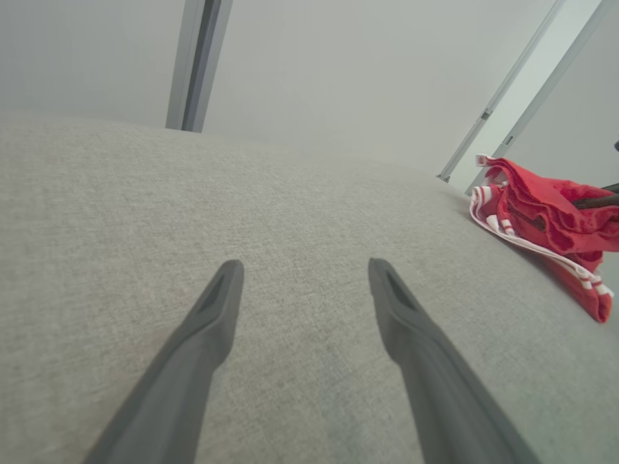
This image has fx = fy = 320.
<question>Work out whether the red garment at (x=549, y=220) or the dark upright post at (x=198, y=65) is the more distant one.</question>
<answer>The dark upright post</answer>
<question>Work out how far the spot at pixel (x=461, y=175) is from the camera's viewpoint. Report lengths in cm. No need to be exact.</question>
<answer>Approx. 117cm</answer>
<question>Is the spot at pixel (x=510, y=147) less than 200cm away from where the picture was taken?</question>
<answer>Yes</answer>
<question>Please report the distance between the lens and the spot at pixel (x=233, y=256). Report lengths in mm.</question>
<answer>Approx. 149mm</answer>
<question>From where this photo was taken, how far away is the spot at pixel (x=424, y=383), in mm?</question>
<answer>Approx. 64mm</answer>
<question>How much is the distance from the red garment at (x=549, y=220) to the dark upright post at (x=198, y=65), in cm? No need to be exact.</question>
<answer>Approx. 54cm</answer>
